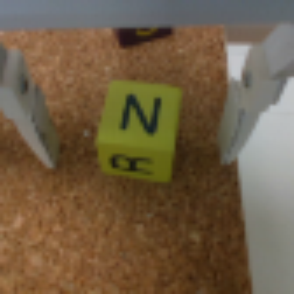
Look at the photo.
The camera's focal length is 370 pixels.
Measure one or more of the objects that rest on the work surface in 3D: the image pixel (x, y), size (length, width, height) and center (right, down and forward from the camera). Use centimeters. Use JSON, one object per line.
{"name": "yellow letter cube", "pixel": [138, 127], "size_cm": [3.5, 3.5, 3.4], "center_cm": [-0.3, -0.6, 17.9]}

